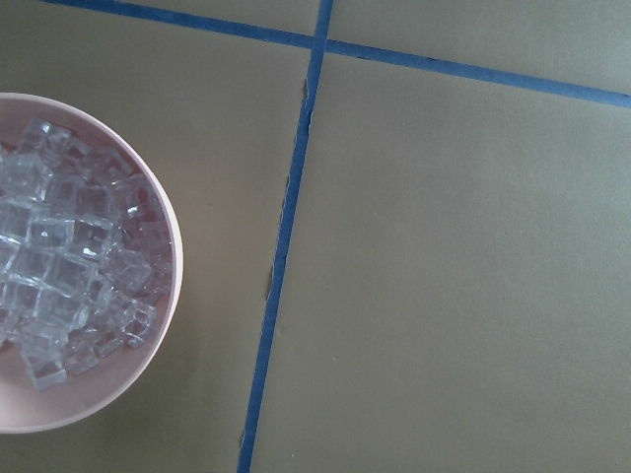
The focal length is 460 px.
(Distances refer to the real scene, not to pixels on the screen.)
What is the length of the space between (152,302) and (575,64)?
14.68 inches

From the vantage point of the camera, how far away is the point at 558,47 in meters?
0.363

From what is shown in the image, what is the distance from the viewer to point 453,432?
0.373 metres

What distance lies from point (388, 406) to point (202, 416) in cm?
15.1

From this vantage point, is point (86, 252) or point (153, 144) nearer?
point (86, 252)

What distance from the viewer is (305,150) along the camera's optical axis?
14.29 inches

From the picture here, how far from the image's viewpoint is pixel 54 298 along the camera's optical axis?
0.306 m

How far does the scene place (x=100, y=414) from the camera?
1.209 ft

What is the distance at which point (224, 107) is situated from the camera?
361 millimetres

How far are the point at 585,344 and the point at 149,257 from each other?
348 millimetres

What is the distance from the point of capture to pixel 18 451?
368 millimetres

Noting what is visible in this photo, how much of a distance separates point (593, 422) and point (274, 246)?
299mm

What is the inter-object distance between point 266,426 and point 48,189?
24.1 centimetres

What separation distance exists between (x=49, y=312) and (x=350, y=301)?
0.216m

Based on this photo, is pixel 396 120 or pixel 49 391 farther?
pixel 396 120

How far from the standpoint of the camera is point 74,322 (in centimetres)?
31.1

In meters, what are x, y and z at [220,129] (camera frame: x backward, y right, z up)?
(-0.361, -0.076, 0.084)

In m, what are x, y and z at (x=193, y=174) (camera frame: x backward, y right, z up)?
(-0.363, -0.098, 0.048)

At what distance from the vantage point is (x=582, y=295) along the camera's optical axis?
370 mm

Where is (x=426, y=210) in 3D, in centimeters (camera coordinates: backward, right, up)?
(-36.6, 8.8, 2.0)

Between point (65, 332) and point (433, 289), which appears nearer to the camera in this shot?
point (65, 332)
